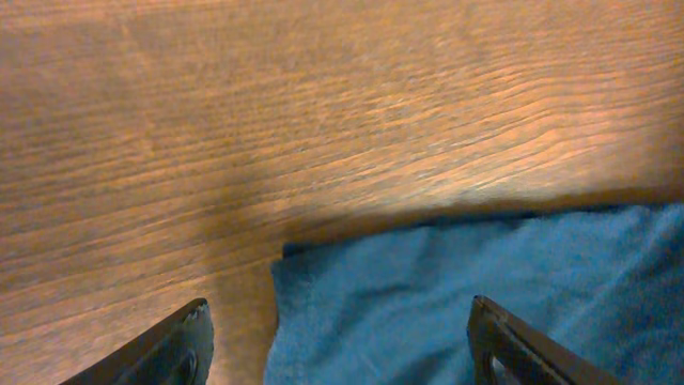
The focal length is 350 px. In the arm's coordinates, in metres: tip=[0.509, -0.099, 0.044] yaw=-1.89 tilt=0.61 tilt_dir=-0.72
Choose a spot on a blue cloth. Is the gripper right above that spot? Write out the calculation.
Blue cloth: pixel (580, 268)
Where the gripper would land: (308, 285)
Error right in the picture ≈ 0.144 m
Error up in the picture ≈ 0.003 m
Picture right, in the arm's axes = (cos(yaw), sin(yaw)) = (cos(-1.89), sin(-1.89)) = (-0.314, -0.949)
Picture up, in the arm's axes = (-sin(yaw), cos(yaw)) = (0.949, -0.314)
Move = error right × picture right + error up × picture up = 0.144 × (-0.314, -0.949) + 0.003 × (0.949, -0.314) = (-0.042, -0.138) m
New position = tip + move = (0.509, -0.099) + (-0.042, -0.138) = (0.467, -0.237) m
Distance to move = √((-0.042)² + (-0.138)²) = 0.144 m
Lined up (within 0.02 m)? 0.144 ≥ 0.02, so no
